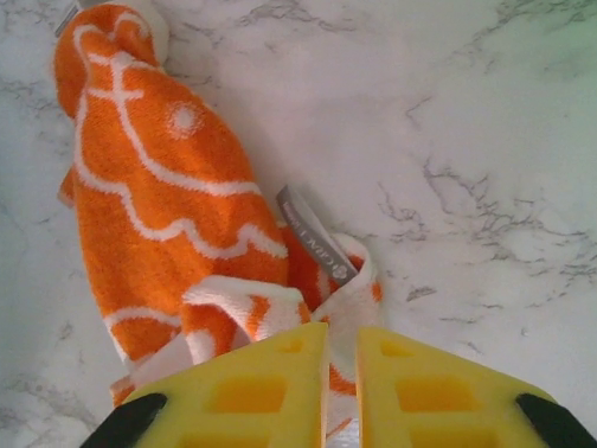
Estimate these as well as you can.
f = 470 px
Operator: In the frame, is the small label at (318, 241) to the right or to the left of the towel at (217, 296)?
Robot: right
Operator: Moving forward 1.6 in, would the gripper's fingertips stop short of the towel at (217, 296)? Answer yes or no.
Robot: yes
